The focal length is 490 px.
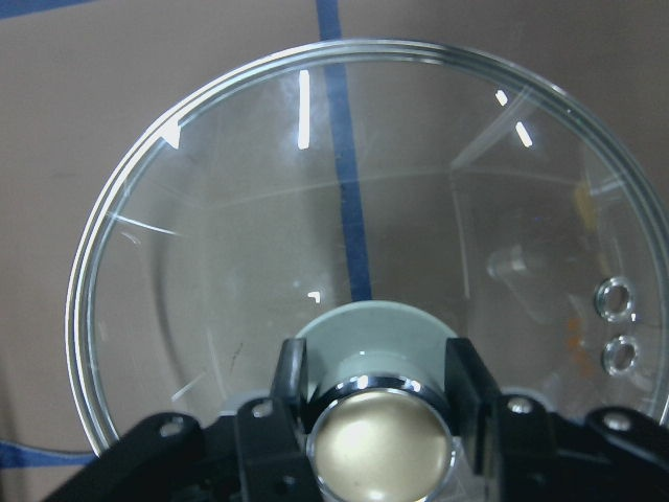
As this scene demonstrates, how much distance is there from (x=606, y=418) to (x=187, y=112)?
0.177m

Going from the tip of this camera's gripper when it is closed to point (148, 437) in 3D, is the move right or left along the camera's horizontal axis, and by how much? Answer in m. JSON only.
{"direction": "left", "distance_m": 0.051}

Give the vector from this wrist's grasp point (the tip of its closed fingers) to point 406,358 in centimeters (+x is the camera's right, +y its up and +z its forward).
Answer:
(0.8, 0.4, -0.4)

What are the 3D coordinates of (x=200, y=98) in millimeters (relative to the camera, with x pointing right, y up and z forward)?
(-57, 60, 196)

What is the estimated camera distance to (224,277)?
0.253 meters

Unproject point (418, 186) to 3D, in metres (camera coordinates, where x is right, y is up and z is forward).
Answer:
(0.035, 0.029, 0.230)

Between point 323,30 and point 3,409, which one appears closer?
point 323,30

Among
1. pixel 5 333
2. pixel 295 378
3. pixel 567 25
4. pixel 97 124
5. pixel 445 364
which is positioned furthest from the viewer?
pixel 5 333

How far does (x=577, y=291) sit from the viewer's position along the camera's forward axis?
0.717ft

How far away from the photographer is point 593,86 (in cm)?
22.6

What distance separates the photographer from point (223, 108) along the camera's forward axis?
0.220 metres

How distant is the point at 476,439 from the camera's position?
4.91 inches

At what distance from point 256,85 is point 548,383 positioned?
7.39 inches

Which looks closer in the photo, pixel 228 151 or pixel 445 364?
pixel 445 364

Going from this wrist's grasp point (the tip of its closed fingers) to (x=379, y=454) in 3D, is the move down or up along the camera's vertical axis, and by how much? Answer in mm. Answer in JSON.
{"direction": "down", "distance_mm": 18}

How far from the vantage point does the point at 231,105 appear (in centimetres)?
22.0

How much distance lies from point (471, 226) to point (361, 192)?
5.5 centimetres

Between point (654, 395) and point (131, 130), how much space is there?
0.892 ft

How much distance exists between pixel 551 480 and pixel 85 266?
0.179 meters

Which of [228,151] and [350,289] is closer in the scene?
[228,151]

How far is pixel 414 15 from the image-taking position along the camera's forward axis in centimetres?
22.9

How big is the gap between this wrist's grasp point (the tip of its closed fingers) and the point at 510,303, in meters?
0.097

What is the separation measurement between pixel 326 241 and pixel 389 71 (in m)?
0.085

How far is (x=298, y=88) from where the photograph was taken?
0.719ft

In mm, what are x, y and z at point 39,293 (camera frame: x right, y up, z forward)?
(-166, -24, 267)

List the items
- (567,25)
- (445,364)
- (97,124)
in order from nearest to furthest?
(445,364) < (567,25) < (97,124)

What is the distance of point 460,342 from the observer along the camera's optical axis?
148mm
